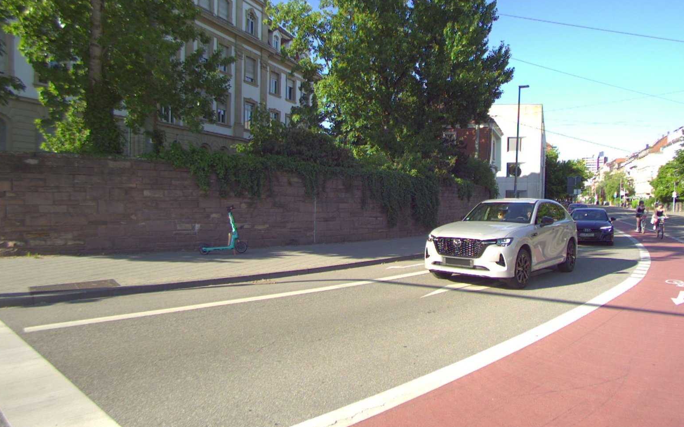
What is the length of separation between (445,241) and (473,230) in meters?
0.59

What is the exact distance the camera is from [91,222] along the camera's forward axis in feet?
35.8

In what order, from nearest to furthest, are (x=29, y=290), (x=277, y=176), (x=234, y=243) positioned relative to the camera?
(x=29, y=290), (x=234, y=243), (x=277, y=176)

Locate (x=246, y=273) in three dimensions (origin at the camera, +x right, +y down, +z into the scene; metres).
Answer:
(-1.94, 1.19, 9.07)

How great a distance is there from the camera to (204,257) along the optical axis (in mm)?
10696

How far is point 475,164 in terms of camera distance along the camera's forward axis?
101ft

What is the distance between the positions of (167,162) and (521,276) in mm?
8980

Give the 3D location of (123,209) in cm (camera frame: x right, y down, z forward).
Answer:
(-547, -10, 1119)

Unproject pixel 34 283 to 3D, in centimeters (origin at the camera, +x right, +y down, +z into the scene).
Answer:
(-522, 114, 763)

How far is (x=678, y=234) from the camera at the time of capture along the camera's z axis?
20690mm

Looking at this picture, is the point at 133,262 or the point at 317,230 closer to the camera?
the point at 133,262

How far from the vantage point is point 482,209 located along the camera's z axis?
9.87 metres

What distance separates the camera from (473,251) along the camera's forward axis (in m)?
8.05

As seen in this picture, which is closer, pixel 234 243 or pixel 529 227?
pixel 529 227

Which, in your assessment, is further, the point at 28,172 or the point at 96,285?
the point at 28,172

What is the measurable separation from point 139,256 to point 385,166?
30.0 feet

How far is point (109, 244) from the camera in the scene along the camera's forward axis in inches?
437

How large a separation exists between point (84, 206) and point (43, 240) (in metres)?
1.12

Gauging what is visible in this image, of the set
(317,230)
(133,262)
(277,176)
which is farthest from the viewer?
(317,230)

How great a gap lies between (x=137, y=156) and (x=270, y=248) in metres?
4.14

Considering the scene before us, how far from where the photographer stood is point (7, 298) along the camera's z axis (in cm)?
669

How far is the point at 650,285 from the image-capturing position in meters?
8.17

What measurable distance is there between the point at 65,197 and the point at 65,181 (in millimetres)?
383
